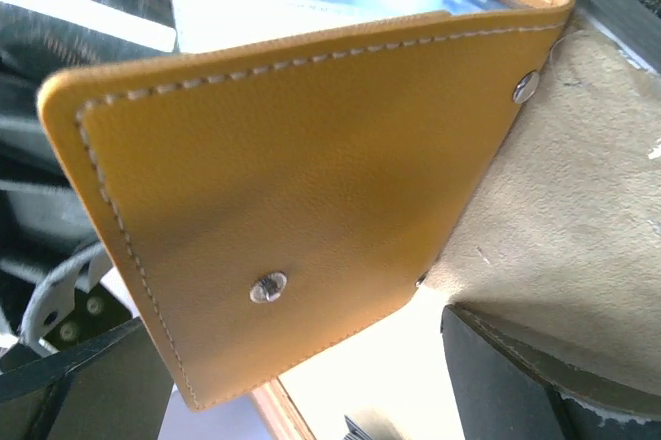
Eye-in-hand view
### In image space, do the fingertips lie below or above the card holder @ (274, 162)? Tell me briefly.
In the picture, the fingertips are below the card holder @ (274, 162).

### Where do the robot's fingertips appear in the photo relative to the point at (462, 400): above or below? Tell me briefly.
In the photo, the robot's fingertips are above the point at (462, 400).

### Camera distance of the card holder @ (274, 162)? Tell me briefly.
Roughly 6.9 centimetres.

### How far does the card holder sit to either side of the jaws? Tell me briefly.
Something like 0.2 centimetres to the left.

